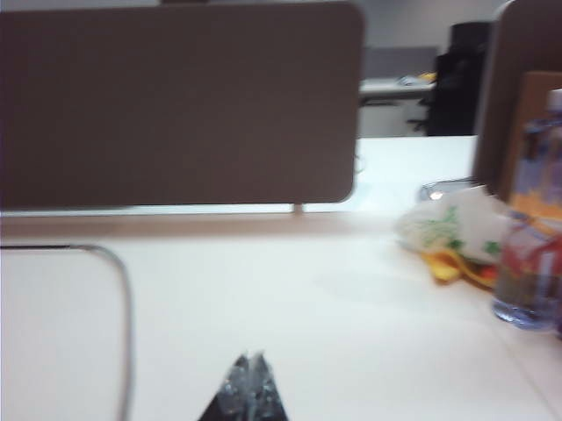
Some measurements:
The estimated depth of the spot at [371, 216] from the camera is 69 cm.
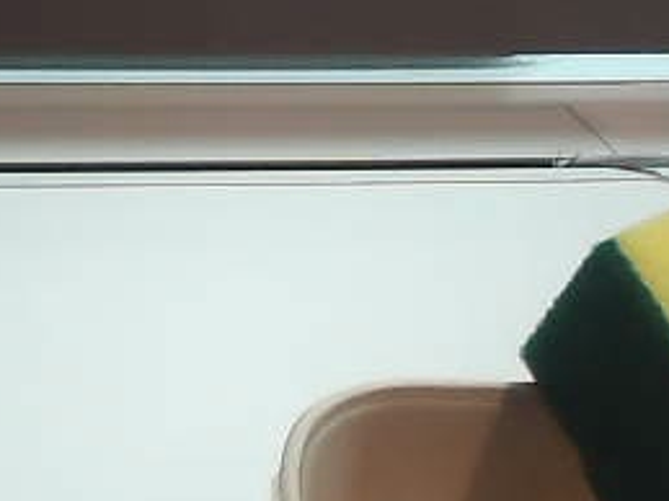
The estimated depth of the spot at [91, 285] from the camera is 48 cm.
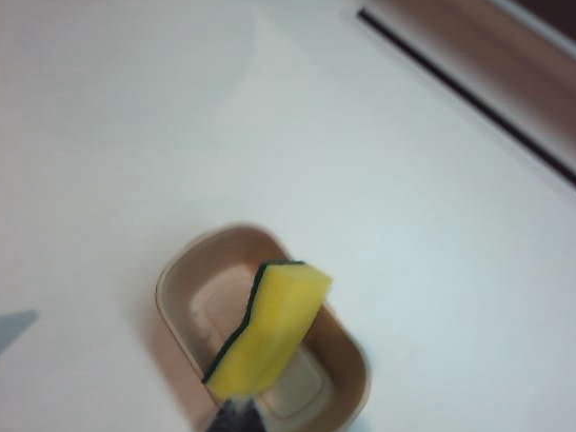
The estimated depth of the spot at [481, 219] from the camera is 46 cm.
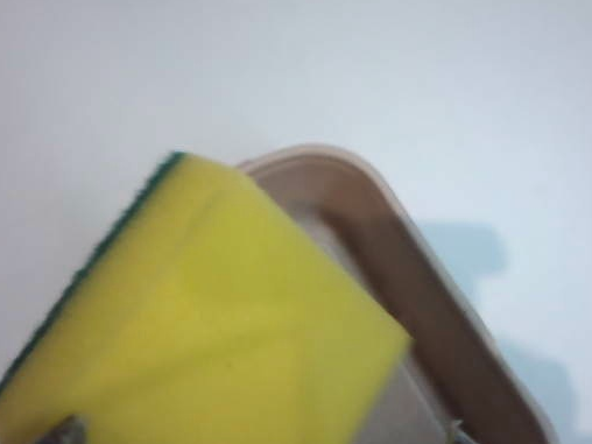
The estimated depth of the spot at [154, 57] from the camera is 33 cm.
